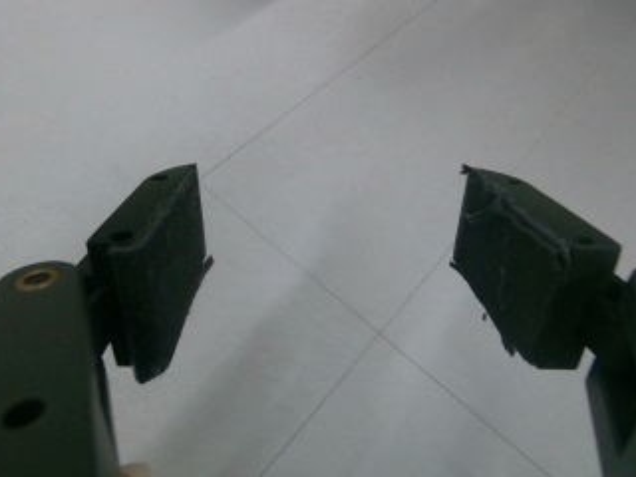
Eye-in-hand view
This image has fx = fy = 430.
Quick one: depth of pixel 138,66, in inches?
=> 8.0 inches.
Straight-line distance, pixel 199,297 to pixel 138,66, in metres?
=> 0.125 metres.
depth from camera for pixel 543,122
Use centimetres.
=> 20.1 centimetres.
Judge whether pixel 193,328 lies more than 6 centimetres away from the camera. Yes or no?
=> Yes.
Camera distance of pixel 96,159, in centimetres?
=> 17.4 centimetres.
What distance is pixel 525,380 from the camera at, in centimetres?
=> 14.3 centimetres.
